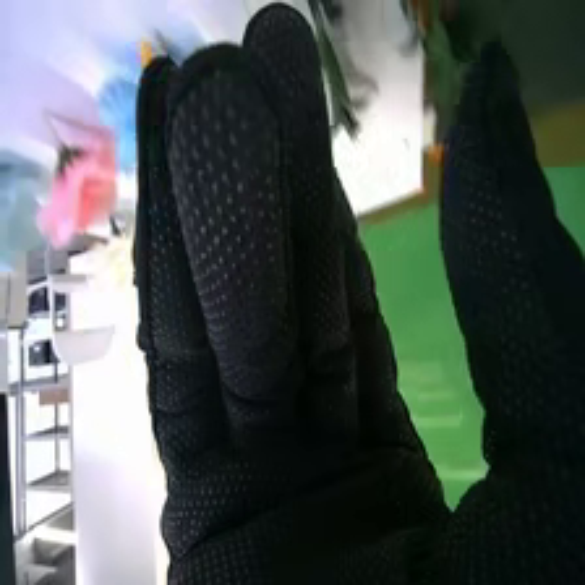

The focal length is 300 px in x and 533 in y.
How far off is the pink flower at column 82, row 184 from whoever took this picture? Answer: 0.15 m
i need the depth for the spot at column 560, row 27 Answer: 0.14 m
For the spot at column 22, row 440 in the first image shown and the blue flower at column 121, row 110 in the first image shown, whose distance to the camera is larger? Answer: The spot at column 22, row 440 in the first image shown
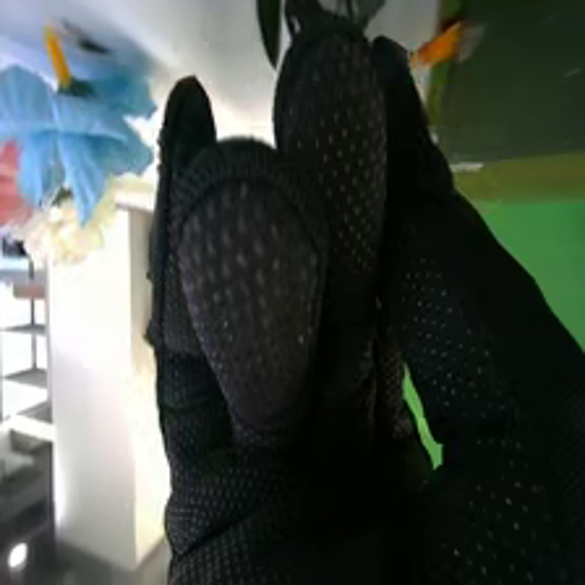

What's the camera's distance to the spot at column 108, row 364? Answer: 2.83 m
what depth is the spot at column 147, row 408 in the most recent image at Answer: 2.93 m
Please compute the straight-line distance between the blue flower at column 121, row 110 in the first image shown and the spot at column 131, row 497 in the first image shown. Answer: 3.32 m
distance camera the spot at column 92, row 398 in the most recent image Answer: 2.89 m
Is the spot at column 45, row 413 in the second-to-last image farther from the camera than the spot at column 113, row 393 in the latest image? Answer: Yep
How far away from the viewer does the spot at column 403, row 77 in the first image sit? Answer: 0.16 m
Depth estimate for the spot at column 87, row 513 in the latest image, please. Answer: 2.94 m
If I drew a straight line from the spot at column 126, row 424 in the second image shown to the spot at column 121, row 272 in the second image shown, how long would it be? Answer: 0.81 m
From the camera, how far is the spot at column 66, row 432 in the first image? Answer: 3.87 m
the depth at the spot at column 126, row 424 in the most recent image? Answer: 2.80 m
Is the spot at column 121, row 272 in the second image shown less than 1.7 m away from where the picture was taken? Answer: Nope
